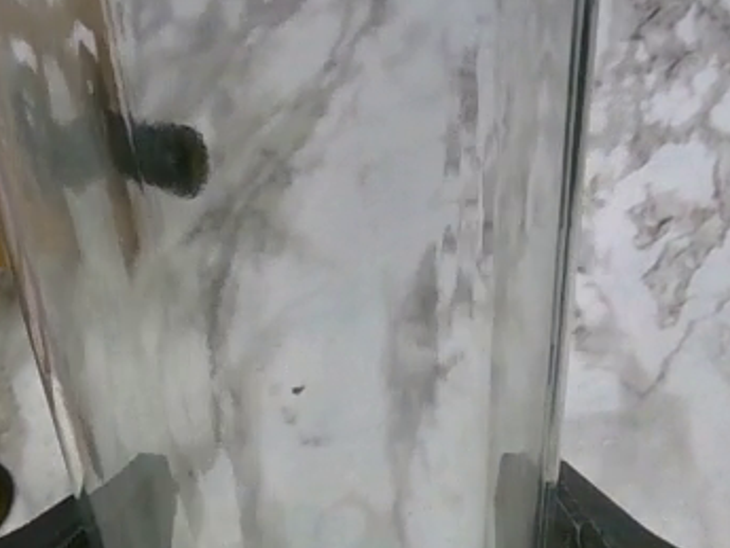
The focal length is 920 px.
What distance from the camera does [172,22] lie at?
2.54 inches

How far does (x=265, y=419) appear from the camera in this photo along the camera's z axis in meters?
0.08

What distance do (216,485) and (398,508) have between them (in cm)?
1.7

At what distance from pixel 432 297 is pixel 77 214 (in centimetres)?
2.9

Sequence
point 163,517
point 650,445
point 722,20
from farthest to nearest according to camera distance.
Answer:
point 722,20 → point 650,445 → point 163,517

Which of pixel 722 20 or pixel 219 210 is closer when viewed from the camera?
pixel 219 210

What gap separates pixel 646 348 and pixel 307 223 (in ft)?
0.99

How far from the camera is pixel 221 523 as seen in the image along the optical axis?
8.4 cm

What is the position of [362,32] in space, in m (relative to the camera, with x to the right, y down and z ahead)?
(0.000, -0.016, 0.065)

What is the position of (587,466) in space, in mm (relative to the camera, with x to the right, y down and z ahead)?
(80, 70, 324)

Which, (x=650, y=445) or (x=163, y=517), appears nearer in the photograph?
(x=163, y=517)

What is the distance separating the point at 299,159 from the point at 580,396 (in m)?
0.29

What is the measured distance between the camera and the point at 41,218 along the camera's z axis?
73mm

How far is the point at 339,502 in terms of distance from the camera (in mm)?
83

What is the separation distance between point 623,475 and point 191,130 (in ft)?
0.93

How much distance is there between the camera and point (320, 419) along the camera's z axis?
0.08 metres

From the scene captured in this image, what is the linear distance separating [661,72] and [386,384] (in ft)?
1.32

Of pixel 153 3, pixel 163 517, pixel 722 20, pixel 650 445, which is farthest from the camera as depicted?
pixel 722 20

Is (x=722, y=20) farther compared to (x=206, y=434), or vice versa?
(x=722, y=20)

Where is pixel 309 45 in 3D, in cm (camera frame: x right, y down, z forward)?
(-0.4, -1.6, 6.5)

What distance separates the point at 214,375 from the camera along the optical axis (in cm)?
7.6

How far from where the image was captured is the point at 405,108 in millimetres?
68

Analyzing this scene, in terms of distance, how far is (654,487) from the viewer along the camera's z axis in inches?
12.26
